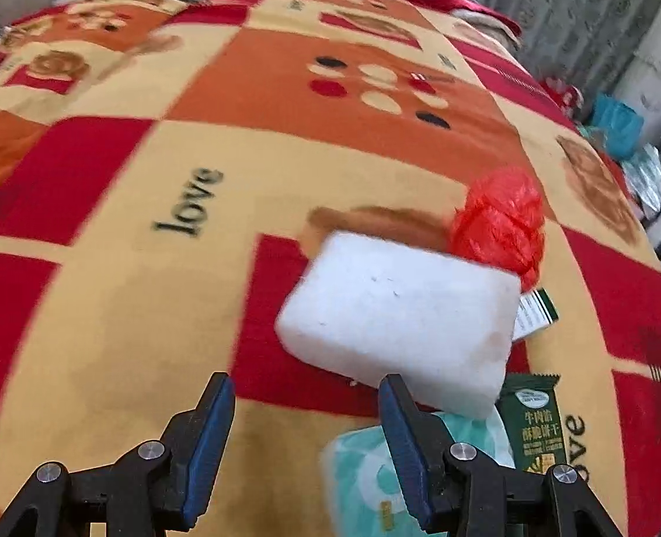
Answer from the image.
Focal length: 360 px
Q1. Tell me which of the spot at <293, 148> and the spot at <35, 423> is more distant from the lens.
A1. Probably the spot at <293, 148>.

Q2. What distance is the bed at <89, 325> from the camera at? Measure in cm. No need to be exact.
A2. About 14 cm from the camera.

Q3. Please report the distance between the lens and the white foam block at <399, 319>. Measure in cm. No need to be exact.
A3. The camera is 13 cm from the white foam block at <399, 319>.

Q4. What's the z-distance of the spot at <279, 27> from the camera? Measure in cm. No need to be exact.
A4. 40 cm or so.

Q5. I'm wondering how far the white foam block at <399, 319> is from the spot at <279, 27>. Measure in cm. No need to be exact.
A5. Just about 44 cm.

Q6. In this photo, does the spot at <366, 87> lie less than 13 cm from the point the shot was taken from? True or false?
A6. False

